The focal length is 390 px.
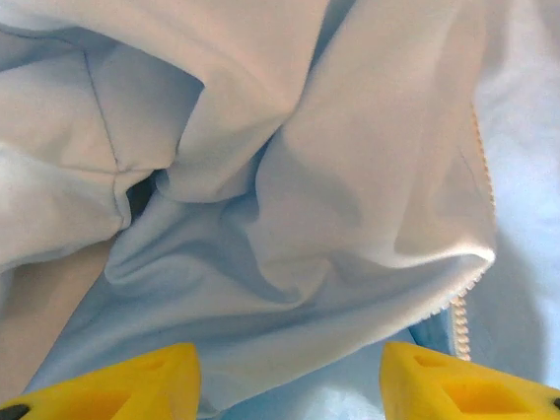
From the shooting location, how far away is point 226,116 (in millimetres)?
90

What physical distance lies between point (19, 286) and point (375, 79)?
13.0 cm

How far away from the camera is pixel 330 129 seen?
0.319 ft

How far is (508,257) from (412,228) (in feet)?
0.265

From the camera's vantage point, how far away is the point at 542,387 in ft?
0.222

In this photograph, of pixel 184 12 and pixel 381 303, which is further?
pixel 381 303

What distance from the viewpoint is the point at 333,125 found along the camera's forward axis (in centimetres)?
9.7

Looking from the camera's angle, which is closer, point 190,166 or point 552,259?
point 190,166

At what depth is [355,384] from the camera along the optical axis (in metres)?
0.130

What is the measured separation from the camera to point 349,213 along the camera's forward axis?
0.103 meters

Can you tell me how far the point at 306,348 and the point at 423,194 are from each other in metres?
0.053

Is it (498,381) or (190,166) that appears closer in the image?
(498,381)

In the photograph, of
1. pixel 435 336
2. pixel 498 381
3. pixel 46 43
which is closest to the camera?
pixel 498 381

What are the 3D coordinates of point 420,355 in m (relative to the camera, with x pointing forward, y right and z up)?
(0.081, 0.030, -0.031)

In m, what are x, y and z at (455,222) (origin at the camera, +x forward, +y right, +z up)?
(0.110, 0.050, -0.004)

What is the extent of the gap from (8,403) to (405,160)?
0.099 meters

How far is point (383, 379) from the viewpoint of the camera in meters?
0.092

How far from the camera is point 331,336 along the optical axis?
0.351 ft

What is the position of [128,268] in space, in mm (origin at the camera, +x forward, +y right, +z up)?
(119, -46, -18)

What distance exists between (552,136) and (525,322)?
80 mm

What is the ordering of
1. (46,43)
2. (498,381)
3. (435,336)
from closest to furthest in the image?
(498,381), (46,43), (435,336)

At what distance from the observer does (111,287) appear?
12.2 centimetres

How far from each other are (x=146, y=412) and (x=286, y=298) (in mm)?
50
